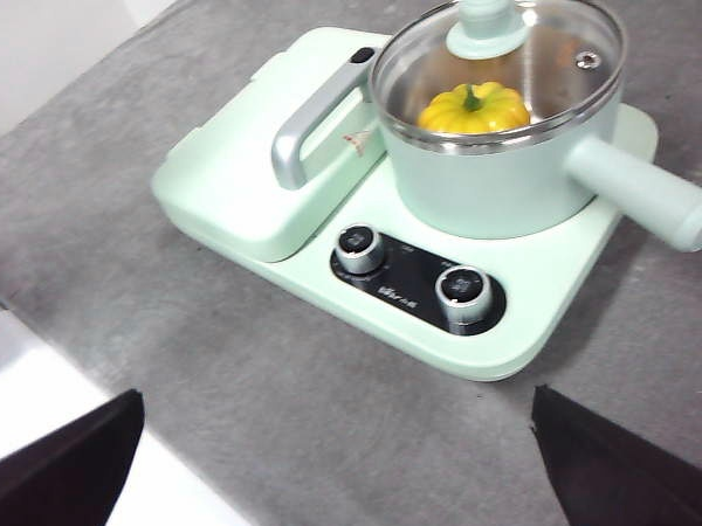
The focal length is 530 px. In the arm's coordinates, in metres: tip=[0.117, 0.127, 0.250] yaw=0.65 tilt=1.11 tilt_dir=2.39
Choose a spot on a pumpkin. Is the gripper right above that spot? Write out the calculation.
Pumpkin: pixel (474, 109)
Going straight down, the gripper lands: below the image
Gap right in the image ≈ 0.060 m
Gap up in the image ≈ 0.274 m
Image right, in the arm's axes = (cos(yaw), sin(yaw)) = (cos(0.65), sin(0.65)) = (0.796, 0.605)
Image up, in the arm's axes = (-sin(yaw), cos(yaw)) = (-0.605, 0.796)
Move = gap right × image right + gap up × image up = 0.060 × (0.796, 0.605) + 0.274 × (-0.605, 0.796) = (-0.118, 0.254) m
New position = tip + move = (0.117, 0.127) + (-0.118, 0.254) = (-0.001, 0.381) m
Distance to move = √((-0.118)² + 0.254²) = 0.280 m
Lined up (within 0.02 m)? 0.280 ≥ 0.02, so no
